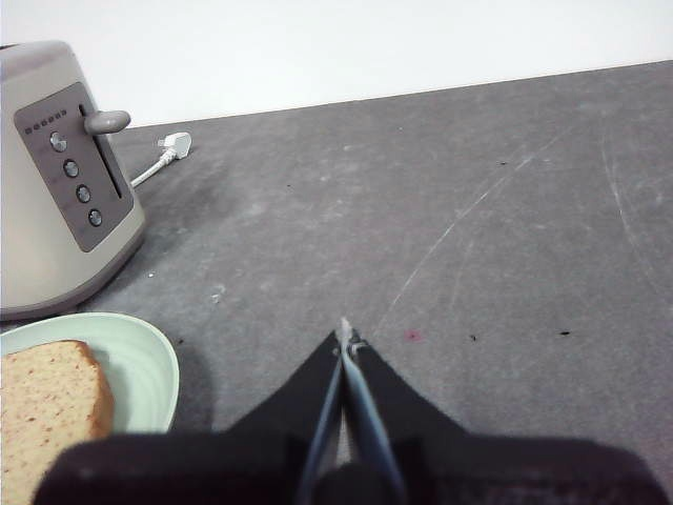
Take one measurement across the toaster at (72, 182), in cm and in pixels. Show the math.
Physical size ~ 19.4 cm
Edge pixels: (72, 53), (72, 305)
Size in pixels = 305 - 53 = 252 px
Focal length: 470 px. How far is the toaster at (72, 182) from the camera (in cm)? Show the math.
Distance = focal length * physical size / size in pixels = 470 * 19.4 / 252 = 36.2 cm
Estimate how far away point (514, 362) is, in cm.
27.1
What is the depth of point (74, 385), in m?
0.28
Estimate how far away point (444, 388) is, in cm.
26.3
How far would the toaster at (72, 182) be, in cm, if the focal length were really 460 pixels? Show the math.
Distance = focal length * physical size / size in pixels = 460 * 19.4 / 252 = 35.4 cm
